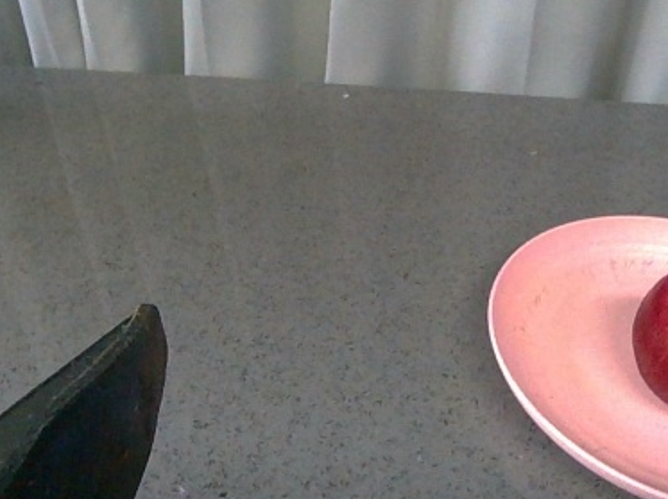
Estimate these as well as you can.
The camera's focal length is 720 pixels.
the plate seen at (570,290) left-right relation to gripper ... right
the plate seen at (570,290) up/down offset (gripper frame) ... down: 8.8 inches
